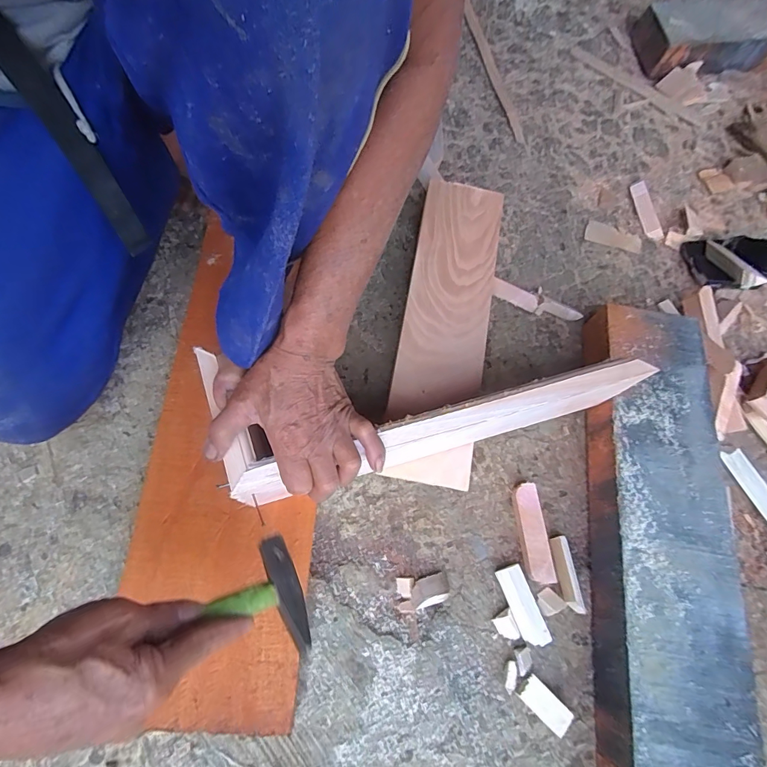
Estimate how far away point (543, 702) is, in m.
0.43
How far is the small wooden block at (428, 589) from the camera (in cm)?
47.3
